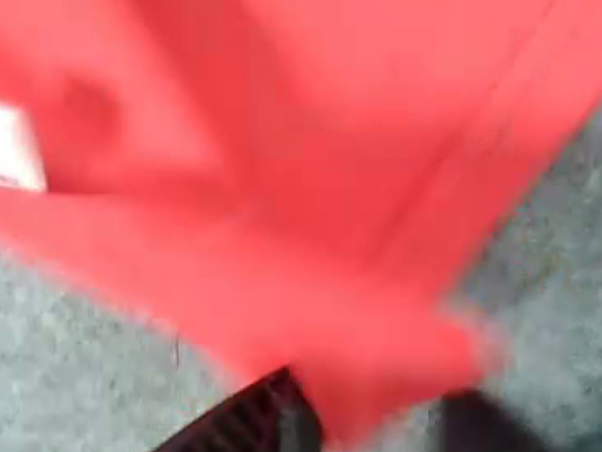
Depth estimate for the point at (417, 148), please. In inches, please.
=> 6.2 in
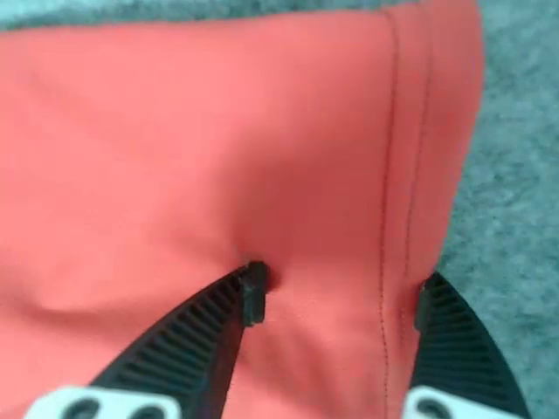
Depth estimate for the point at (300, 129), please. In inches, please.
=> 3.7 in
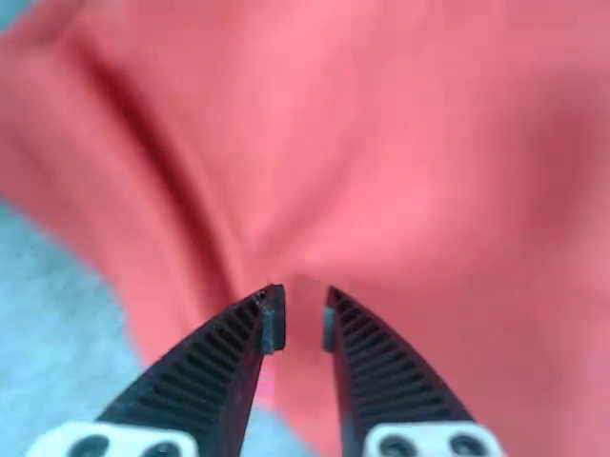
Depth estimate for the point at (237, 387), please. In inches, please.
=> 3.6 in
